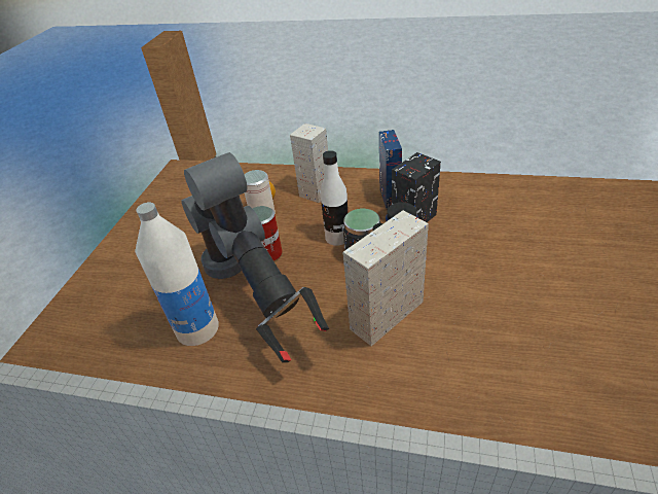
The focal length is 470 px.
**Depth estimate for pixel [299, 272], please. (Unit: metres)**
1.071 metres

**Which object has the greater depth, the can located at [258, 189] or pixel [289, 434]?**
The can located at [258, 189]

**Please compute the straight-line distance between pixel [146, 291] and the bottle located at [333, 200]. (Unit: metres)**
0.470 metres

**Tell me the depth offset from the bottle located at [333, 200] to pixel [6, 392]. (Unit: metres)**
-0.582 metres

